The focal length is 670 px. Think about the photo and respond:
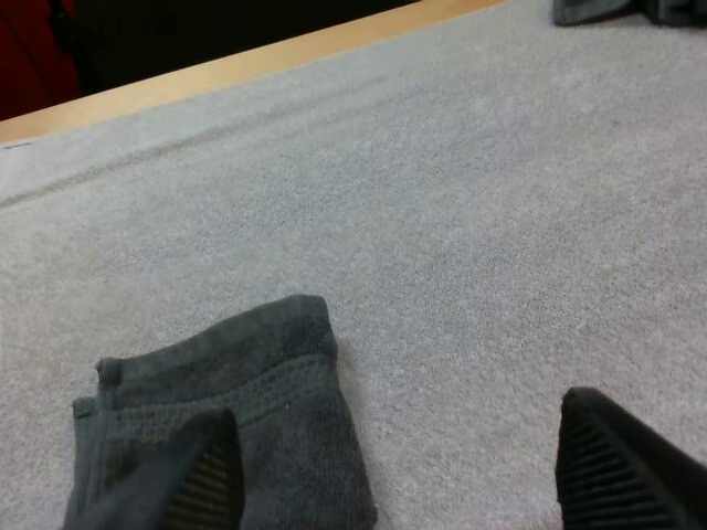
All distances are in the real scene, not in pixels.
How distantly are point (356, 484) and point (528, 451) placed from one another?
0.070 m

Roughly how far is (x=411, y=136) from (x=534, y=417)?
21.1 centimetres

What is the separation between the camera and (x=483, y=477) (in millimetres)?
264

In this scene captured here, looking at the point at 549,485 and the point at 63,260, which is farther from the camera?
the point at 63,260

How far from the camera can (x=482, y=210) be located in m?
0.369

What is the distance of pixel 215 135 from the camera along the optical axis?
1.492 feet

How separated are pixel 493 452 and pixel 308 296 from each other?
10.9 centimetres

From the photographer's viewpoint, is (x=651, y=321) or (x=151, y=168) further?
(x=151, y=168)

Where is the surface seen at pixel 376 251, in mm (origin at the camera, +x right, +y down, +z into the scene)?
(5, -13, 358)

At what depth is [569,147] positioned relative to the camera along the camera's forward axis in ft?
1.295

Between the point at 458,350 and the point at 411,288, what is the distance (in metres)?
0.045

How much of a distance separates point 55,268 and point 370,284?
7.12 inches

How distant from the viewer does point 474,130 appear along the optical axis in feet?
1.375

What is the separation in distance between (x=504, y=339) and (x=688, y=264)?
0.321 feet

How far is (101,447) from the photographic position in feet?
0.920

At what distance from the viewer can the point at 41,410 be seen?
31.2 cm

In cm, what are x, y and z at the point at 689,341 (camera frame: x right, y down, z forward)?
(14.0, 2.8, 29.4)

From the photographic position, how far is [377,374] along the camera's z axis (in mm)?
302

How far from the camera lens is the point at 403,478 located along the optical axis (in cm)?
26.7

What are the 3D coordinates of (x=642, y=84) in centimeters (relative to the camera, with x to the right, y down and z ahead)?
(17.3, -12.1, 42.7)
